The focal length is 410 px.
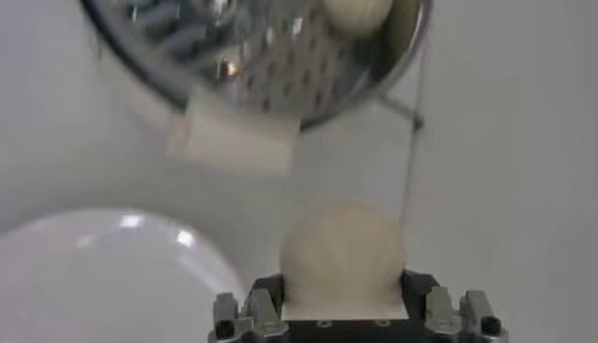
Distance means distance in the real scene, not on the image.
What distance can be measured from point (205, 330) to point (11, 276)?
0.634 ft

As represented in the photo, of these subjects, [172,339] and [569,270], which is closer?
[172,339]

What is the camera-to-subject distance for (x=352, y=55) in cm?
41.1

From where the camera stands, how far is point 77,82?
1.440 ft

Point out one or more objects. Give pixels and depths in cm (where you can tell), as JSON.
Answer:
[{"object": "steamer", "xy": [237, 42], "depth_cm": 35.8}, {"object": "bun", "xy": [343, 251]}]

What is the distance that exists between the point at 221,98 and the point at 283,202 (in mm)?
213

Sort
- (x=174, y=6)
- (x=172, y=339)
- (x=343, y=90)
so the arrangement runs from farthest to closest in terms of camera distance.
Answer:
(x=172, y=339) → (x=343, y=90) → (x=174, y=6)

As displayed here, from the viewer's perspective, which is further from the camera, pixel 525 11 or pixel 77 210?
pixel 525 11

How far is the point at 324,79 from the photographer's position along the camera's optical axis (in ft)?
1.294

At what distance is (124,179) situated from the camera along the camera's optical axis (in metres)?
0.447

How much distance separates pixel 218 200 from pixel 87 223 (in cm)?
13.9

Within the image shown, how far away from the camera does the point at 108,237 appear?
0.418 m

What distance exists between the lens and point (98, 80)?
44.7cm

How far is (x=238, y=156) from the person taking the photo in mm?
357

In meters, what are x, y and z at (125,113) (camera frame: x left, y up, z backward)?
(0.188, 0.063, -0.455)

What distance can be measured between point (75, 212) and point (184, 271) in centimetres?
12.3

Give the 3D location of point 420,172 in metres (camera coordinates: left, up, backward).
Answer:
(-0.186, -0.001, -0.607)

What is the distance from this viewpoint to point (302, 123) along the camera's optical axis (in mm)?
349
